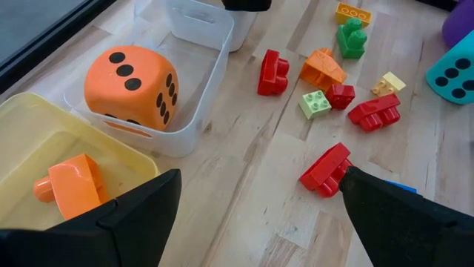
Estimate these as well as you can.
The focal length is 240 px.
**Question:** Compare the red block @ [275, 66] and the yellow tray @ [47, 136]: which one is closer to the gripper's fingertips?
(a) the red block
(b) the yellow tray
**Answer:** a

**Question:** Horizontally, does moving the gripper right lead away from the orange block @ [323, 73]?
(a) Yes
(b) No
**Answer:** b

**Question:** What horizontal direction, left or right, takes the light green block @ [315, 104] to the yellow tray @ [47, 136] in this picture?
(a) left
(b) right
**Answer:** a

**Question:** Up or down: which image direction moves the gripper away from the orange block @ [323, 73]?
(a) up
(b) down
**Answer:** b

